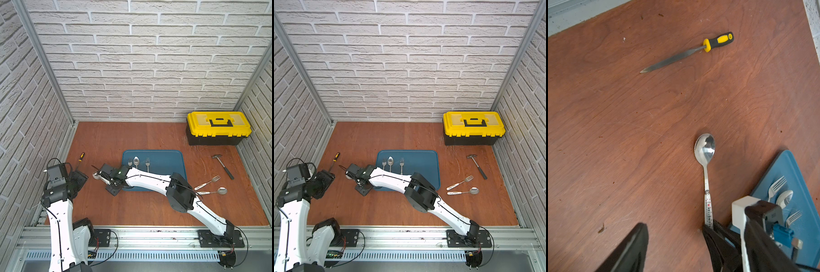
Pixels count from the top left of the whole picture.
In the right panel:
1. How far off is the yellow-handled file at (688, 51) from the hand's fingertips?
9.1 inches
